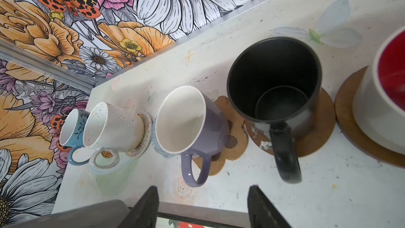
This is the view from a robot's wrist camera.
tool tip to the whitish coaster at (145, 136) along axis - 24 centimeters
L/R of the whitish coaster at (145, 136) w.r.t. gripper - left
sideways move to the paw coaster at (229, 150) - right: 4 centimeters
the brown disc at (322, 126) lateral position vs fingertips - right: 15 centimeters
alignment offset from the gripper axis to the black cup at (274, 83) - right: 10 centimeters; up: 2 centimeters
